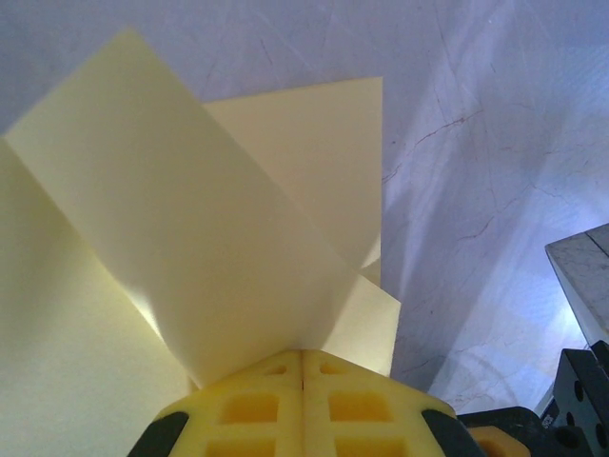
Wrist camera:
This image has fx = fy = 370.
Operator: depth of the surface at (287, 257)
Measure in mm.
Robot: ~82 millimeters
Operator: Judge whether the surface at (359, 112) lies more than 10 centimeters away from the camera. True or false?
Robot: False
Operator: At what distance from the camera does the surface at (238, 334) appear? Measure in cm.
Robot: ~7.7 centimeters
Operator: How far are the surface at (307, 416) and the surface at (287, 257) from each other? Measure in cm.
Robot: ~3.2 centimeters
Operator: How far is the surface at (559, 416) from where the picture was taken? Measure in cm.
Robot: ~13.4 centimeters
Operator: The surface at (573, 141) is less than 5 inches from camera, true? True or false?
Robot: False
